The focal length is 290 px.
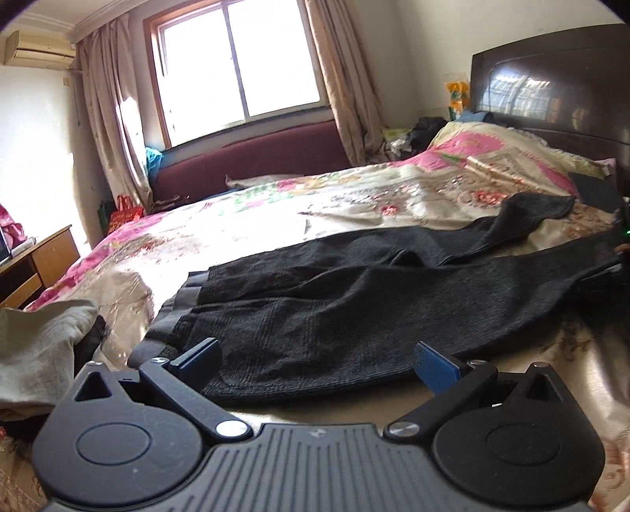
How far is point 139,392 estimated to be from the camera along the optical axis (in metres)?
0.078

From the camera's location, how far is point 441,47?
139.2 cm

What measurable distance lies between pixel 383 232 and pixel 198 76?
249.7 cm

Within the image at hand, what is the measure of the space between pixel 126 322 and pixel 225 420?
0.426 meters

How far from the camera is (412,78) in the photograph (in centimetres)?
196.3

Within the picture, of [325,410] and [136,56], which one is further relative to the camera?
[136,56]

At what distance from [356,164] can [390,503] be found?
7.425ft

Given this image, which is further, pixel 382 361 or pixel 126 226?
pixel 126 226

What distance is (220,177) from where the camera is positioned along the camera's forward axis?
2.121m

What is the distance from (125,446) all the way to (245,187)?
202.9cm

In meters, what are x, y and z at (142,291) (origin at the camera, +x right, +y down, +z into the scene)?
(-0.316, 0.033, 0.467)

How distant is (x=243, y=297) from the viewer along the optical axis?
371 millimetres

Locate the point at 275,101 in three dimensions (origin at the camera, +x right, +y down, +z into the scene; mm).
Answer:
(-349, -1461, 2180)

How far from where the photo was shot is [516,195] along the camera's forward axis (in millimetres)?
555

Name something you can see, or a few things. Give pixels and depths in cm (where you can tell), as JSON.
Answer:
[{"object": "floral bedspread", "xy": [236, 225], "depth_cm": 77.2}, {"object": "dark headboard", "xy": [551, 91]}, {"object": "wooden desk", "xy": [36, 260]}, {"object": "crumpled light grey garment", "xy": [36, 347]}, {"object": "maroon bench", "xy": [252, 158], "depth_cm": 211.0}]

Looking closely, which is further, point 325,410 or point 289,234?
point 289,234

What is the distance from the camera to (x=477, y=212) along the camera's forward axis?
58.2cm

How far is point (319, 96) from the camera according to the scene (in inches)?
84.29
